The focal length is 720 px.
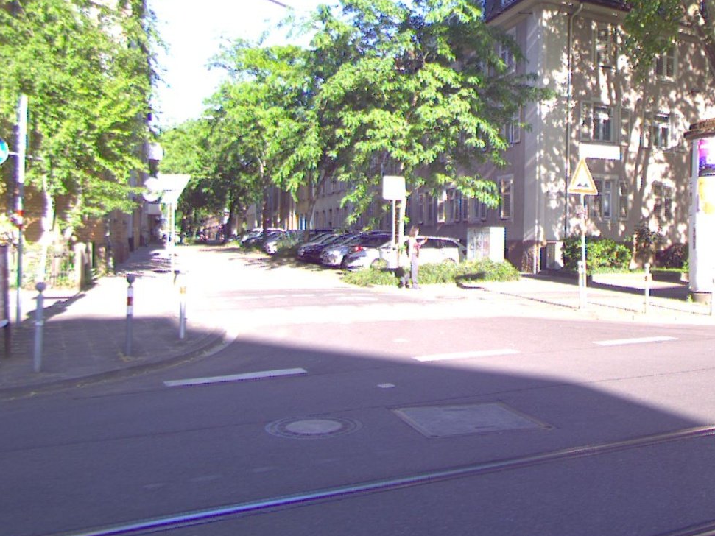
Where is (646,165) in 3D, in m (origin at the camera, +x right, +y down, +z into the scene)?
(12.11, -4.12, 29.02)

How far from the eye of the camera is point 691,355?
29.0ft

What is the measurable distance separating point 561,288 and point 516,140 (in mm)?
12039

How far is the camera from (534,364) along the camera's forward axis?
27.5ft

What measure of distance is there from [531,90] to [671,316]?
1228 centimetres

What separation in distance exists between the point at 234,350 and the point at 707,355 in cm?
602

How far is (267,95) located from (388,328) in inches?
1158

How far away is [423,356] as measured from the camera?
891 cm

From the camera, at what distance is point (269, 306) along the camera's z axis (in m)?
13.3

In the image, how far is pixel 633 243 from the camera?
26.7 m

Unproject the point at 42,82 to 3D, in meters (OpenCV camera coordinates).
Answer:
(-7.12, -4.09, 17.30)

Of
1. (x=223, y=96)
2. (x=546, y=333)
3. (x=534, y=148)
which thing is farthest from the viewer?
(x=223, y=96)

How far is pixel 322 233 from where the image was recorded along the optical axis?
125ft

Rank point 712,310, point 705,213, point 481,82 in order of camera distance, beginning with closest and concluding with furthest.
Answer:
point 712,310 < point 705,213 < point 481,82

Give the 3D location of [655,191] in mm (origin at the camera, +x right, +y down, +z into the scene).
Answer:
(12567, -3066, 29262)

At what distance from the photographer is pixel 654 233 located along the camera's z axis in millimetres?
29339

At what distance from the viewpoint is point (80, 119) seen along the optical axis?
54.3 ft

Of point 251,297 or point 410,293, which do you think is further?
point 410,293

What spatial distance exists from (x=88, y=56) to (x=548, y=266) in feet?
53.2

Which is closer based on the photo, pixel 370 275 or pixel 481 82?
pixel 370 275

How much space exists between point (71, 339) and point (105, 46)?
1012 cm

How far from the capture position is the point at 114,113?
1707 cm
